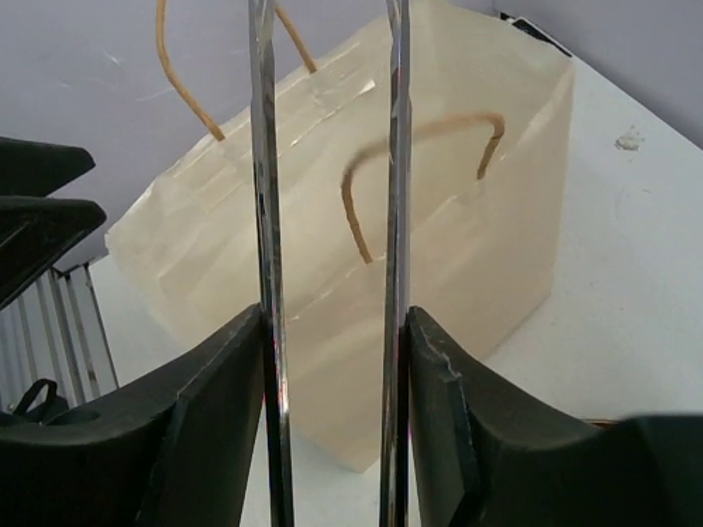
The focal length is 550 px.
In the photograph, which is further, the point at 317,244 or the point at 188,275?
the point at 317,244

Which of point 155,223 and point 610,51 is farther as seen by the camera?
point 610,51

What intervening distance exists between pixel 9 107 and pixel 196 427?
0.64 meters

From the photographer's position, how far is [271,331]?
5.42 inches

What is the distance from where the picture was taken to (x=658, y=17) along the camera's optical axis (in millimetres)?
560

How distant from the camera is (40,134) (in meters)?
0.62

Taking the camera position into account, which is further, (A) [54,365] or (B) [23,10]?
(A) [54,365]

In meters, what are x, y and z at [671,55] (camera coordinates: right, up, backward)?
(0.342, 0.222, -0.575)

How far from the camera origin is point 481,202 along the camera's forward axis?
309 mm

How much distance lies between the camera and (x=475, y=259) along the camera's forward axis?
35.6cm

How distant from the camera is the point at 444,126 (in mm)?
419

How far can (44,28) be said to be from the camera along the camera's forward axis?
55.0 cm

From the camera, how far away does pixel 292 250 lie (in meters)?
0.43

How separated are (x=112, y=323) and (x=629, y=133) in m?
0.66

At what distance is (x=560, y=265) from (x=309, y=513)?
1.152 feet

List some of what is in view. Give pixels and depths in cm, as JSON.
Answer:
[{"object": "bag", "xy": [458, 234], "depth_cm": 31.7}]

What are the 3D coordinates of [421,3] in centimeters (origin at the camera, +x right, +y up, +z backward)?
(4.7, 17.2, -36.0)

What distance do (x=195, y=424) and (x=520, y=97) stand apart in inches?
13.16
